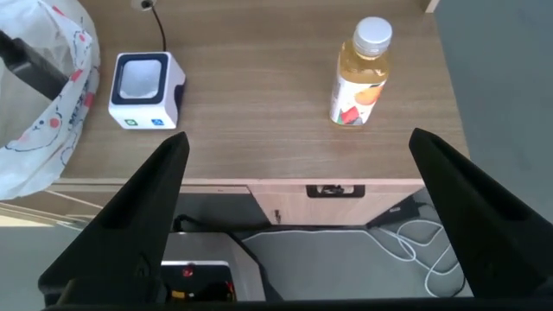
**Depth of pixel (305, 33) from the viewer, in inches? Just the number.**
21.5

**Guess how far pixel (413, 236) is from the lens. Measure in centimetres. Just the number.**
109.6

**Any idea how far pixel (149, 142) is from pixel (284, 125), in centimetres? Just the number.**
22.8

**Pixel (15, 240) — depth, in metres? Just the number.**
1.174

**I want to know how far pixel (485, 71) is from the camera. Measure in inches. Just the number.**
54.1

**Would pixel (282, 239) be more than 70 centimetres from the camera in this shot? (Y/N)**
Y

